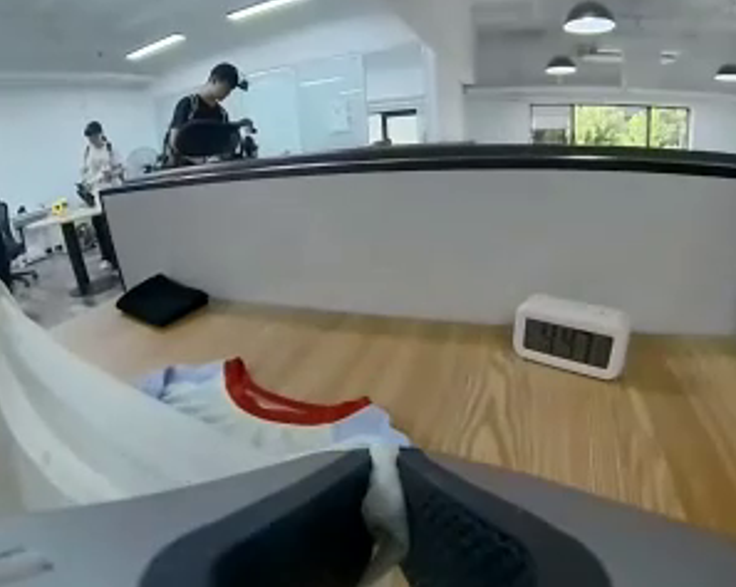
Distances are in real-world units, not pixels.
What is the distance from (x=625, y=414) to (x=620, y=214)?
0.260m

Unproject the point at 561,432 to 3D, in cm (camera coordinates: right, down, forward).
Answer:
(19.1, 14.1, 33.9)

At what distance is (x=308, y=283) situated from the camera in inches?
25.57

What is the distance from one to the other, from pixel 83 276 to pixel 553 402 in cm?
423.0

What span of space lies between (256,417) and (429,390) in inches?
7.78

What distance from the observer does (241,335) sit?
59.6 cm

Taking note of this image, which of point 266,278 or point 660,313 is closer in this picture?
point 660,313

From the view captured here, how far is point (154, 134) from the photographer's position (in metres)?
5.987

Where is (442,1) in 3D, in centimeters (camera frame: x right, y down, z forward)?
(86.3, -350.0, 371.1)

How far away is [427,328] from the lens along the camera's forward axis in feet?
1.864

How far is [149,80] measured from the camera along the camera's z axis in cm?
561.9

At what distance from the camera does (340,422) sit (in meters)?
0.376

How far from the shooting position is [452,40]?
4481mm

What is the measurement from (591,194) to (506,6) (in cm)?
627.0

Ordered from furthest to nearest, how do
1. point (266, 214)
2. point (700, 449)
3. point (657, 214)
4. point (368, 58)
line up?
point (368, 58), point (266, 214), point (657, 214), point (700, 449)

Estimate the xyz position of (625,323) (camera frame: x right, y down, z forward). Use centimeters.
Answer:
(29.2, 3.7, 37.5)

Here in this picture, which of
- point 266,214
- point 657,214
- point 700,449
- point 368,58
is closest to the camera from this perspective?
point 700,449

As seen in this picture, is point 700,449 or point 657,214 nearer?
point 700,449

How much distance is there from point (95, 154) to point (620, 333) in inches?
181.26

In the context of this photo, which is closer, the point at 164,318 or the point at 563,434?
the point at 563,434

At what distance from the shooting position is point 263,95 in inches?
208.89

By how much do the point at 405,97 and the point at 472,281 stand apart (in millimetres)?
5290

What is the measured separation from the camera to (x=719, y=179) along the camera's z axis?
0.363 meters
